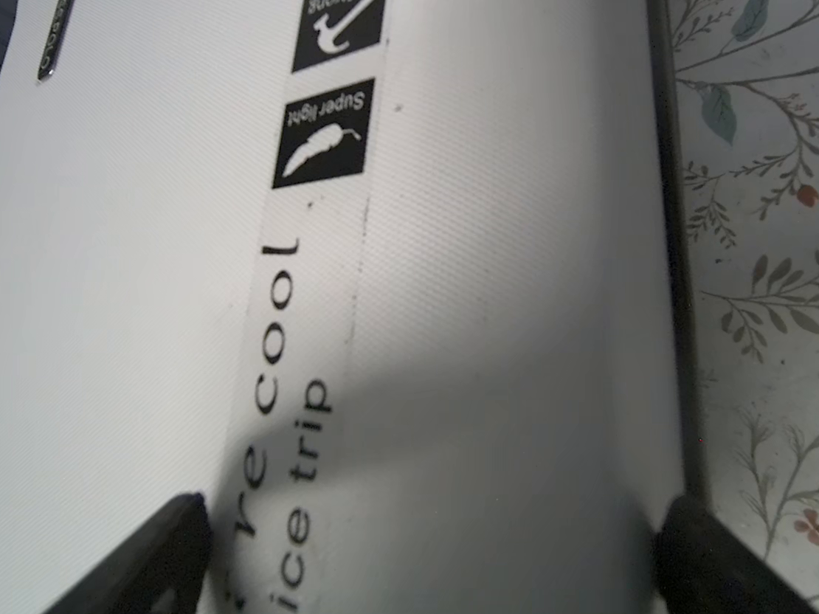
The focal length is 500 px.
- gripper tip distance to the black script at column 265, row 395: 40 millimeters.
